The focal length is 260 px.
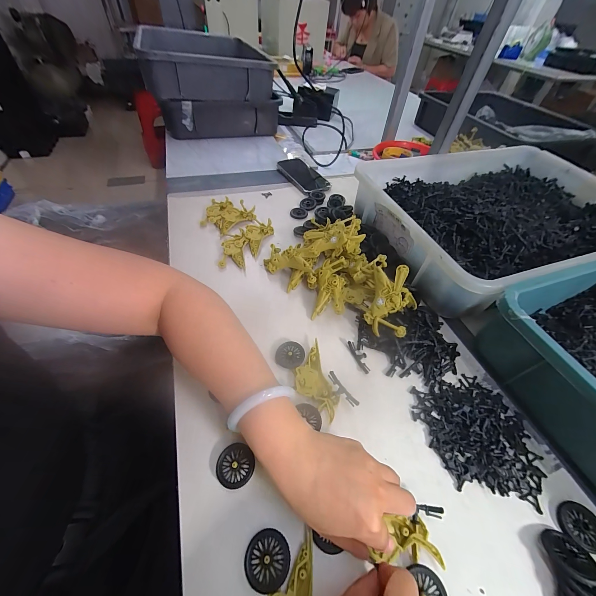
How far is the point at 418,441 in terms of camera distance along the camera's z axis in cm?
29.2

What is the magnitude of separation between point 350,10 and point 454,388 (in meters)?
2.187

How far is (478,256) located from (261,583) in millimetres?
495

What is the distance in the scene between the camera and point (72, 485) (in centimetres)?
28.5

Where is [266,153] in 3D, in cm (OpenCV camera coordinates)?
(-9.2, -42.5, 75.2)

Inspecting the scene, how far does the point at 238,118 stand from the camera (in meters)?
0.759

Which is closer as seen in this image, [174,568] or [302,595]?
[302,595]

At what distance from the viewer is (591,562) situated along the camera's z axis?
0.735 feet

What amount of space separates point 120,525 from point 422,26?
0.998 meters

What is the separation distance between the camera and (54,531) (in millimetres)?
252

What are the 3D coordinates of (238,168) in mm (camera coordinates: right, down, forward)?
(-156, -338, 669)

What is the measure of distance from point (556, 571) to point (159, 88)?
1043mm

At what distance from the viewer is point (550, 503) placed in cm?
25.9

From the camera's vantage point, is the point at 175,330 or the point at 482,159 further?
the point at 482,159

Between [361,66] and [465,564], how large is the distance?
7.168 feet

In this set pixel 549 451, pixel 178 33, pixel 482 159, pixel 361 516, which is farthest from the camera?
pixel 178 33

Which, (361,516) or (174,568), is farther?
(174,568)

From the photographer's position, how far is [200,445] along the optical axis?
0.275m

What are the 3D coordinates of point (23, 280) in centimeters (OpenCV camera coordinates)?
(-20.8, -1.3, 19.4)

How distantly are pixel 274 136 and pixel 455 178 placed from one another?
1.821ft

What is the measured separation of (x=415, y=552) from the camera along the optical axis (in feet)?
0.751

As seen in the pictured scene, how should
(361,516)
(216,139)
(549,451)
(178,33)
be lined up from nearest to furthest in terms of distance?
(361,516)
(549,451)
(216,139)
(178,33)

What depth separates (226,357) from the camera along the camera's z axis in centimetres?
24.1
